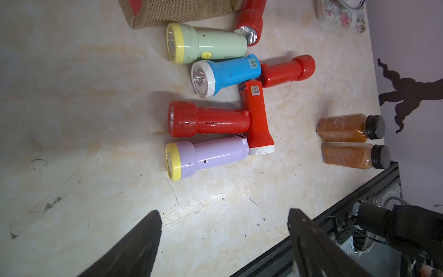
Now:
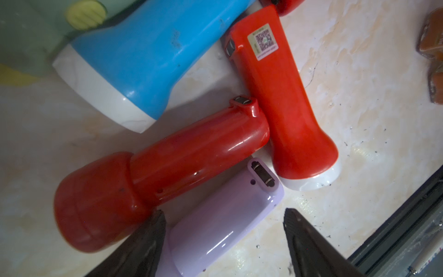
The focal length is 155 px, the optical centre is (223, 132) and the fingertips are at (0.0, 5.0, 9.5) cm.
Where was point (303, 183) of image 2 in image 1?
[258, 149]
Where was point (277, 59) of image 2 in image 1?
[258, 98]
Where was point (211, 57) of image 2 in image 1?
[233, 89]
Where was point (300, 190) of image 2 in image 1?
[256, 153]
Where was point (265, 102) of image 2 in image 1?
[251, 113]
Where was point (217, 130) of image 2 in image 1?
[231, 113]
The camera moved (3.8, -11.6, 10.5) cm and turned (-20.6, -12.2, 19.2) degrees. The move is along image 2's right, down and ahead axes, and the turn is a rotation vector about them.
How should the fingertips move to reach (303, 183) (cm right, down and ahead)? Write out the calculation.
In image 1: (258, 149)
Lens distortion: small
Corrected for the turn = (258, 149) rotated by (20.6, 12.2, -19.2) degrees = (291, 72)
Disparity in y = 72 - 183 = -111 px
Pixels from centre = 72 - 132 = -60 px
Depth = (focal length × move down - pixels from centre × move ahead) / disparity = (155 × (-11.6) - (-60) × 10.5) / (-111) = (-1798 - (-630)) / (-111) = -1168 / (-111) = 10.5 cm
Right of the camera ≈ 5.4 cm
Down from the camera ≈ 3.2 cm
From the fingertips = (right, down, depth) - fingertips = (5.4, 3.2, 10.5) - (0.0, 5.0, 9.5) = (5.4, -1.8, 1.0) cm
If I closed now, would that point be between the fingertips? no
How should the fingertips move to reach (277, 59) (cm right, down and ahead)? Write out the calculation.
In image 1: (258, 98)
Lens distortion: small
Corrected for the turn = (258, 98) rotated by (20.6, 12.2, -19.2) degrees = (277, 7)
Disparity in y = 7 - 59 = -52 px
Pixels from centre = 7 - 132 = -125 px
Depth = (focal length × move down - pixels from centre × move ahead) / disparity = (155 × (-11.6) - (-125) × 10.5) / (-52) = (-1798 - (-1312.5)) / (-52) = -485.5 / (-52) = 9.3 cm
Right of the camera ≈ 3.3 cm
Down from the camera ≈ -4.1 cm
From the fingertips = (right, down, depth) - fingertips = (3.3, -4.1, 9.3) - (0.0, 5.0, 9.5) = (3.3, -9.1, -0.2) cm
If I closed now, would that point be between the fingertips? no
